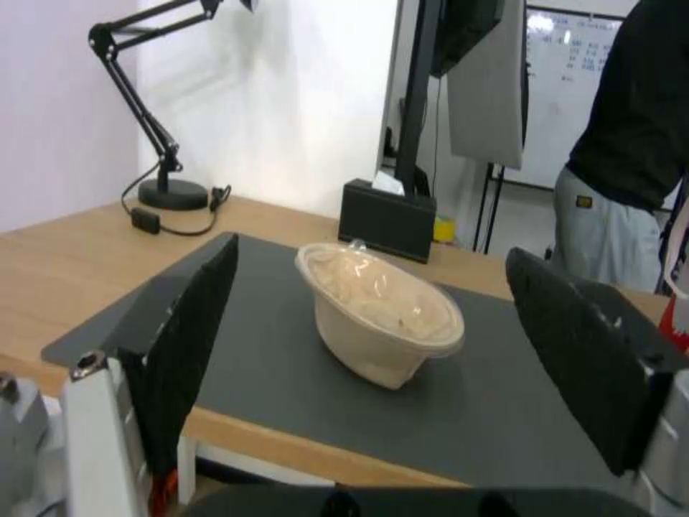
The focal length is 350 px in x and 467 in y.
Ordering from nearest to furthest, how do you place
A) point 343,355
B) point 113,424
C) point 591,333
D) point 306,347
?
point 113,424
point 591,333
point 343,355
point 306,347

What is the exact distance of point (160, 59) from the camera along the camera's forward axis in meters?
0.911

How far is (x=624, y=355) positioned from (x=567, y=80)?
3.240m

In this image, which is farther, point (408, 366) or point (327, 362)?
point (327, 362)

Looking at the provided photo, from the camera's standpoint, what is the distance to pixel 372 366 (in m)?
0.342

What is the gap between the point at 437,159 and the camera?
298.8 centimetres

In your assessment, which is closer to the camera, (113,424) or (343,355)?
(113,424)

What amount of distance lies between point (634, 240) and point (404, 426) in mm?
1228

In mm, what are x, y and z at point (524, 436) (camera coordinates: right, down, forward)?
(176, 131, 334)

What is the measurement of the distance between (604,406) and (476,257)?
790 millimetres

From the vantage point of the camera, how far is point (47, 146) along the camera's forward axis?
0.834 m

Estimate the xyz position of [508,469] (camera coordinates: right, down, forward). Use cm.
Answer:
(14.3, 13.8, 29.8)

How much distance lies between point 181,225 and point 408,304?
18.67 inches

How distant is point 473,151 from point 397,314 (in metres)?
1.807

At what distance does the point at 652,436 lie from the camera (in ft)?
0.244

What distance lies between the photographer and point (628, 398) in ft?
0.251

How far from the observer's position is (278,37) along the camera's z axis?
85.9 cm

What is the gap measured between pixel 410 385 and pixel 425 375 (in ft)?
0.102

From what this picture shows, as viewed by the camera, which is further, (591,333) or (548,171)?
(548,171)

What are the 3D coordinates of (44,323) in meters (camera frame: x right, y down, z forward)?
(-0.318, 0.052, 0.359)

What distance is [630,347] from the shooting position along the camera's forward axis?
7.6 centimetres

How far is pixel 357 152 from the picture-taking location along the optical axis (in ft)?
2.907

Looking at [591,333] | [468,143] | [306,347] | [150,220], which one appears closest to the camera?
[591,333]
